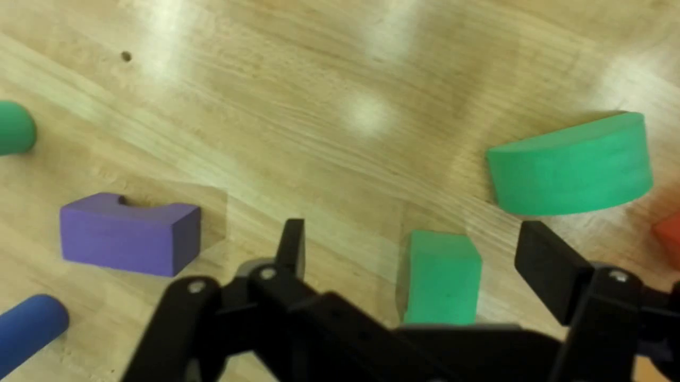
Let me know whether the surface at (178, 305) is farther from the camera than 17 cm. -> nope
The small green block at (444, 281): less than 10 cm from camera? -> nope
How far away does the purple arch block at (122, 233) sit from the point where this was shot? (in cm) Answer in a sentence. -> The purple arch block at (122, 233) appears at a camera distance of 23.7 cm.
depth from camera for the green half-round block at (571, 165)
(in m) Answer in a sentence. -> The distance between the lens and the green half-round block at (571, 165) is 0.193 m.
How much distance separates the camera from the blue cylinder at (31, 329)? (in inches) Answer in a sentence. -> The camera is separated from the blue cylinder at (31, 329) by 11.1 in.
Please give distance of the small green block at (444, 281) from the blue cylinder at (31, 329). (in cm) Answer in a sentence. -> The segment joining the small green block at (444, 281) and the blue cylinder at (31, 329) has a length of 29.3 cm.
